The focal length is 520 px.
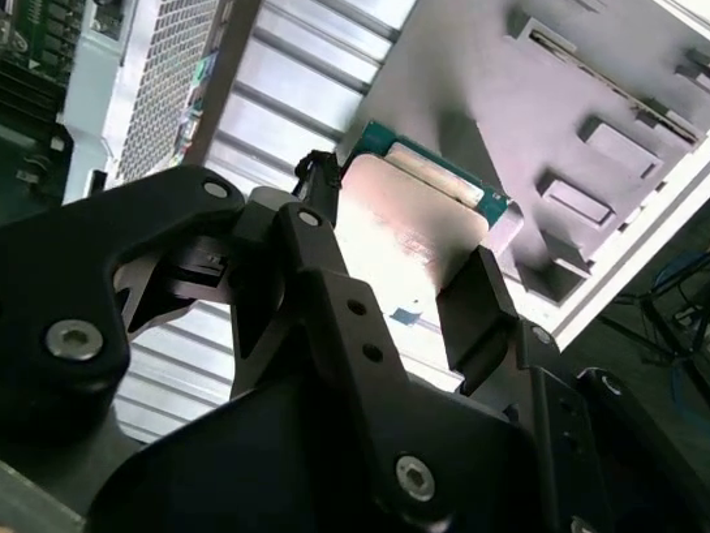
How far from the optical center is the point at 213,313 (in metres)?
0.469

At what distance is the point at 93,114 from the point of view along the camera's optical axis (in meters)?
0.201

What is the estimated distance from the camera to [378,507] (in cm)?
5.9

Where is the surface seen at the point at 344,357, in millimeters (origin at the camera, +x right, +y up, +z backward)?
(-2, -13, -76)

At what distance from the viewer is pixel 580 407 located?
9.6 cm

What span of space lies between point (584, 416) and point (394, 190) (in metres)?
0.075

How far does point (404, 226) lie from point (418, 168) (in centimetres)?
1.7

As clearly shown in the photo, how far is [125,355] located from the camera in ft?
0.217

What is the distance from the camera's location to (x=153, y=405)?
1.770 feet

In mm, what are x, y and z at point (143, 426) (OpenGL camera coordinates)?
(-227, -173, -558)

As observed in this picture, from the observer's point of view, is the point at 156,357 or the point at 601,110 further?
the point at 156,357

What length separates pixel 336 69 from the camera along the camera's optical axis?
0.349 meters

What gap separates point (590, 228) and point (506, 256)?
2.64 inches

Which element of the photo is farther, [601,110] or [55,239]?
[601,110]

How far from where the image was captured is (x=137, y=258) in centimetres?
8.4

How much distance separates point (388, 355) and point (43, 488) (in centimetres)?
4.8

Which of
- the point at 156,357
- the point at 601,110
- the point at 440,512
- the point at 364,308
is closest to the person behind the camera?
the point at 440,512

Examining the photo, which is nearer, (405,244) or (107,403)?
(107,403)

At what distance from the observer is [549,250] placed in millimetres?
378

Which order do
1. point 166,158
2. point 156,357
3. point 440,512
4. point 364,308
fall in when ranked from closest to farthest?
point 440,512, point 364,308, point 166,158, point 156,357

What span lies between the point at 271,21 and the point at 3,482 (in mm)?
333

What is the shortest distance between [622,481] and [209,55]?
0.308 metres

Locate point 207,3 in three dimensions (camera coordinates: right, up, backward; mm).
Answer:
(-76, 135, -262)
